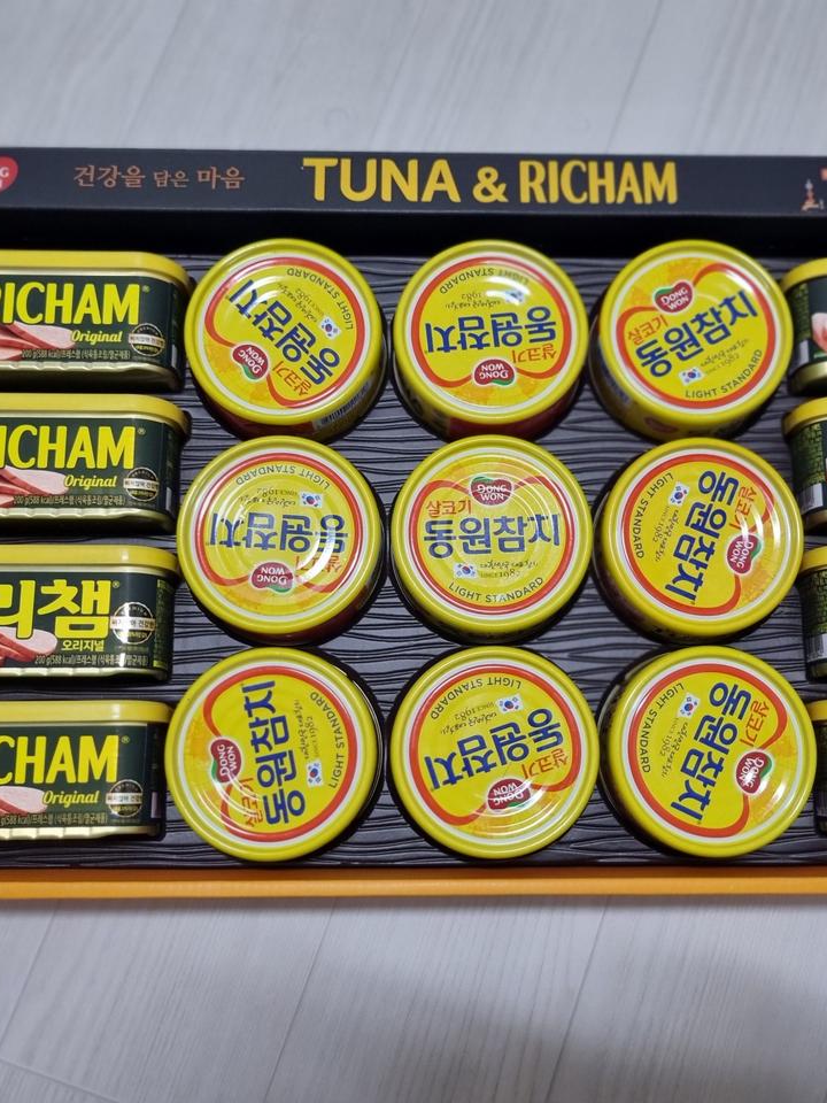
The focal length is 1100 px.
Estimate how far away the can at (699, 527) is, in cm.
46.8
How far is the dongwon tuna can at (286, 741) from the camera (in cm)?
43.5
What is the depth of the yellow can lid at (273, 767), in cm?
43.5
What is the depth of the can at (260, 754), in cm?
43.5
